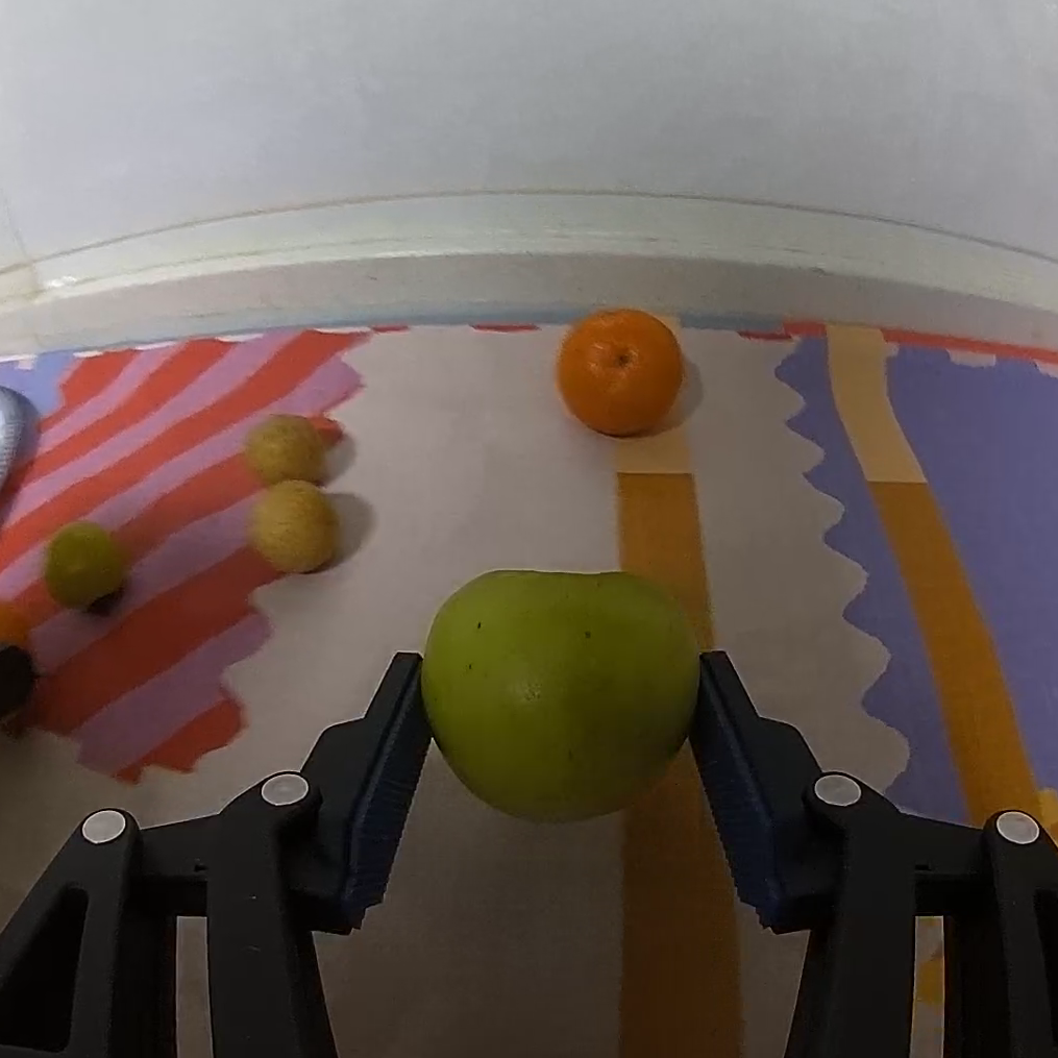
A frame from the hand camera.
To grasp the orange at x=622, y=362, the gripper must open about 4.1 cm.
Relative to the camera, the orange at x=622, y=362 sits at a depth of 19.9 cm.
The width of the big green fruit at x=559, y=682 is 4.6 cm.
The camera is separated from the yellow-green fruit at x=292, y=517 by 16.8 cm.
